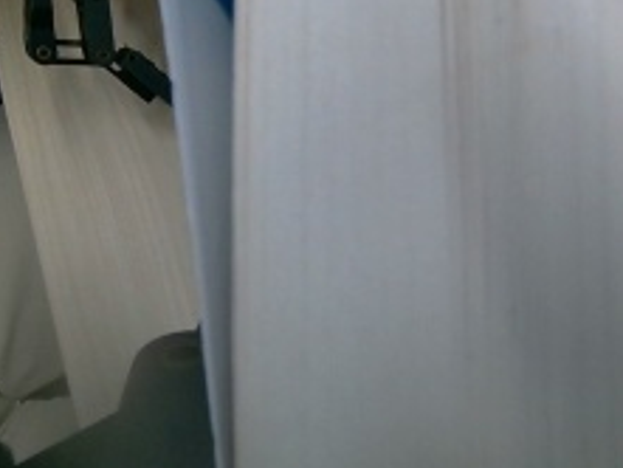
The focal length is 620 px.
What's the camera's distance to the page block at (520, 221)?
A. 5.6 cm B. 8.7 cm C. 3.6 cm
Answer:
A
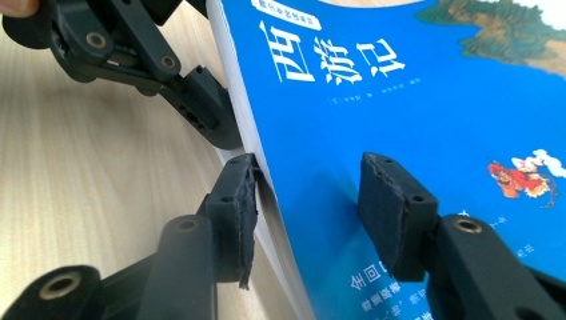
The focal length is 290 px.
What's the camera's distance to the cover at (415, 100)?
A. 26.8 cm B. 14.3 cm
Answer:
B
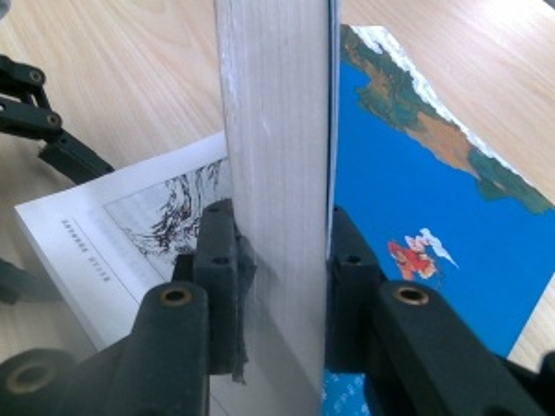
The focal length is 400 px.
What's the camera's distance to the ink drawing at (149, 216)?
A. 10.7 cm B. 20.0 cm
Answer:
B
